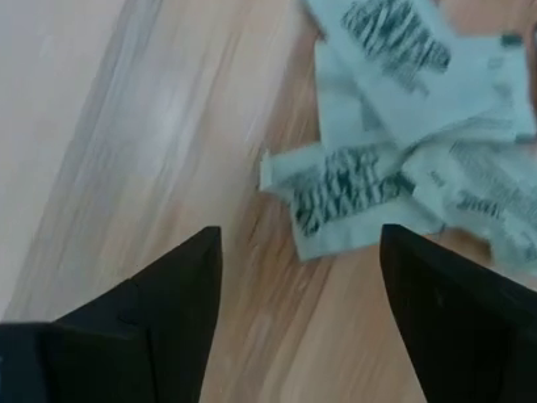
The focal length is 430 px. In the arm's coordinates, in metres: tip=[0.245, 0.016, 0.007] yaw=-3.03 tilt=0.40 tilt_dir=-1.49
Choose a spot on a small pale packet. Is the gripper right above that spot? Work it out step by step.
Small pale packet: at (344, 187)
Spot straight below the gripper: (302, 240)
Offset right in the picture ≈ 0.012 m
Offset up in the picture ≈ 0.015 m
Picture right, in the arm's axes = (cos(yaw), sin(yaw)) = (cos(-3.03), sin(-3.03)) = (-0.994, -0.111)
Picture up, in the arm's axes = (-sin(yaw), cos(yaw)) = (0.111, -0.994)
Move = offset right * picture right + offset up * picture up = 0.012 * (-0.994, -0.111) + 0.015 * (0.111, -0.994) = (-0.010, -0.016) m
Target = tip + move = (0.245, 0.016) + (-0.010, -0.016) = (0.235, 0.000) m
Distance to move = sqrt((-0.010)^2 + (-0.016)^2) = 0.019 m
Lined up (within 0.02 m)? 0.019 < 0.02, so yes
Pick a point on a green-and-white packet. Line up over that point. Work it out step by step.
Green-and-white packet: at (423, 83)
Spot straight below the gripper: (302, 240)
Offset right in the picture ≈ 0.033 m
Offset up in the picture ≈ 0.044 m
Picture right, in the arm's axes = (cos(yaw), sin(yaw)) = (cos(-3.03), sin(-3.03)) = (-0.994, -0.111)
Picture up, in the arm's axes = (-sin(yaw), cos(yaw)) = (0.111, -0.994)
Move = offset right * picture right + offset up * picture up = 0.033 * (-0.994, -0.111) + 0.044 * (0.111, -0.994) = (-0.028, -0.047) m
Target = tip + move = (0.245, 0.016) + (-0.028, -0.047) = (0.217, -0.031) m
Distance to move = sqrt((-0.028)^2 + (-0.047)^2) = 0.055 m
Lined up before moving (within 0.02 m)? 0.055 >= 0.02, so no
